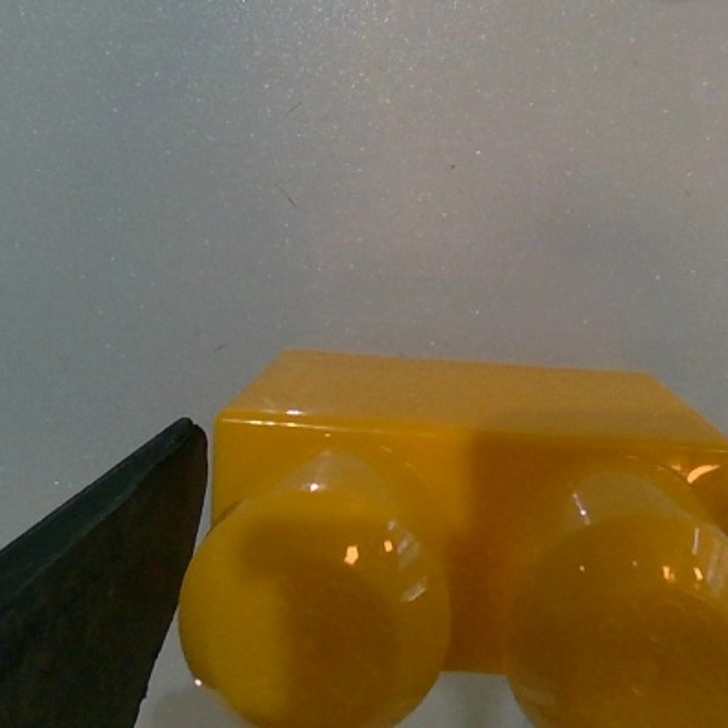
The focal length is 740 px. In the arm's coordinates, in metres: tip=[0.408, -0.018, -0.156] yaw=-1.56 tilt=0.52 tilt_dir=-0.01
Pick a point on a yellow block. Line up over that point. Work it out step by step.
Yellow block: pixel (477, 462)
Where the gripper would land: (500, 451)
Error right in the image ≈ -0.005 m
Error up in the image ≈ 0.003 m
Image right, in the arm's axes = (cos(yaw), sin(yaw)) = (cos(-1.56), sin(-1.56)) = (0.011, -1.000)
Image up, in the arm's axes = (-sin(yaw), cos(yaw)) = (1.000, 0.011)
Move = error right × image right + error up × image up = -0.005 × (0.011, -1.000) + 0.003 × (1.000, 0.011) = (0.003, 0.005) m
New position = tip + move = (0.408, -0.018) + (0.003, 0.005) = (0.411, -0.013) m
Distance to move = √(0.003² + 0.005²) = 0.006 m
Already lined up (within 0.02 m)? 0.006 < 0.02, so yes
